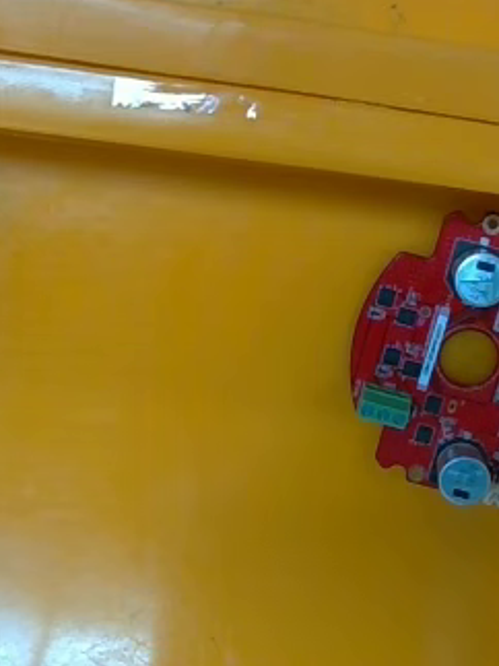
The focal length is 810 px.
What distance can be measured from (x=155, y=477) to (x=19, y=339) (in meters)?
0.06

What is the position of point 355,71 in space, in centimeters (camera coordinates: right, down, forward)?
(2.3, -5.7, 17.9)

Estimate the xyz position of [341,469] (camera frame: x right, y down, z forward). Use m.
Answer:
(0.031, 0.046, 0.272)

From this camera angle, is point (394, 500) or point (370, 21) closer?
point (370, 21)

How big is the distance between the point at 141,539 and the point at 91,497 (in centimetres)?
2.2

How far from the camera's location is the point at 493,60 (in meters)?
0.18

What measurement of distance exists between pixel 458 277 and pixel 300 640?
0.14 m

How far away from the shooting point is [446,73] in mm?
178

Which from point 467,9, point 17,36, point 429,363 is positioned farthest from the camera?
point 429,363

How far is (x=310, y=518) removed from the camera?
27.7 cm

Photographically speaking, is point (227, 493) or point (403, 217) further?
point (227, 493)

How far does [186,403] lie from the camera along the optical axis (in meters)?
0.27

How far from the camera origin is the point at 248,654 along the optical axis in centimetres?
29.0

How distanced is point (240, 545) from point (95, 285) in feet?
0.33

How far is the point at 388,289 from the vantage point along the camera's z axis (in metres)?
0.25

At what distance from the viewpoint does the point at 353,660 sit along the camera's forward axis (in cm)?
29.1

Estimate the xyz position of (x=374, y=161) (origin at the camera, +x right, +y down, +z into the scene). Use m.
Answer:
(0.028, -0.039, 0.183)

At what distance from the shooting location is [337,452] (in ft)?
0.89

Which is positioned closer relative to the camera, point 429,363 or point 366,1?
point 366,1

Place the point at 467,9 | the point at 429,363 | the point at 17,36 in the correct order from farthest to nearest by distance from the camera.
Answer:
the point at 429,363 → the point at 467,9 → the point at 17,36

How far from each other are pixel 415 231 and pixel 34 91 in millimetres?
123

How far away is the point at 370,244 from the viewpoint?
0.25 metres

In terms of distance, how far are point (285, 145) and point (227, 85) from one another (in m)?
0.02
